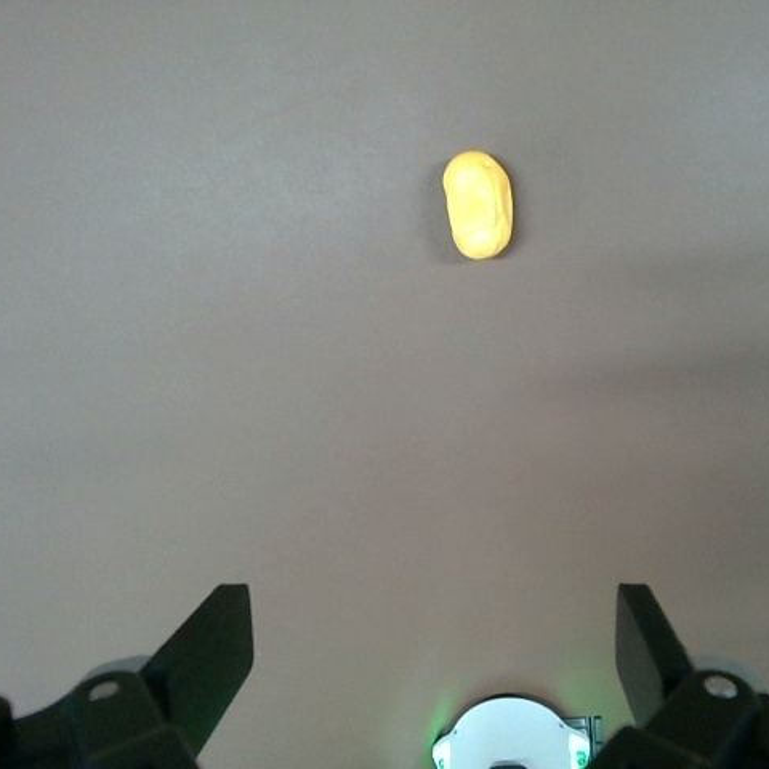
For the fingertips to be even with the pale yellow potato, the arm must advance 37 cm.
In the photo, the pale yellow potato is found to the right of the gripper.
